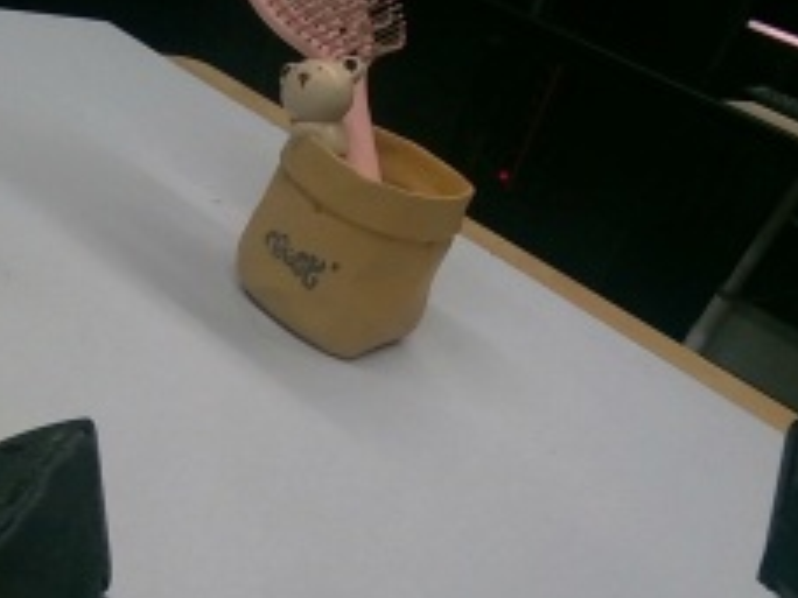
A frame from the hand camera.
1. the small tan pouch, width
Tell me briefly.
It measures about 0.075 m.
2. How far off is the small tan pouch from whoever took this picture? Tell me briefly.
0.292 m.
